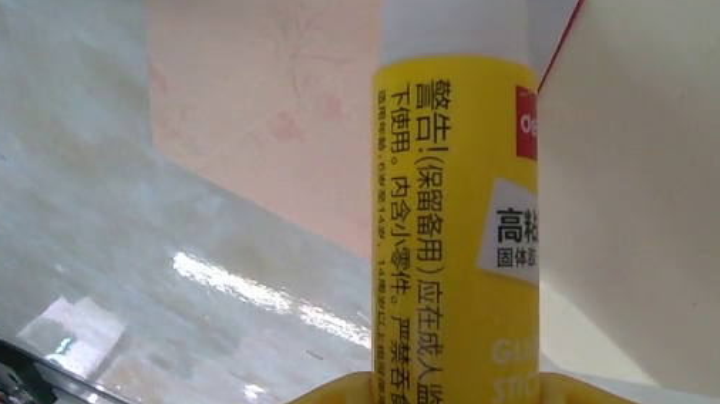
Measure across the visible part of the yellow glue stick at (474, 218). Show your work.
Real size ≈ 2.4 cm
Edges: (373, 220), (536, 218)
Size in the image = √((536 − 373)² + (220 − 218)²) = 163 px
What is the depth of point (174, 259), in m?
0.200
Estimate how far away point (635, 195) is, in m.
0.110
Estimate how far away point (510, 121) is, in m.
0.078
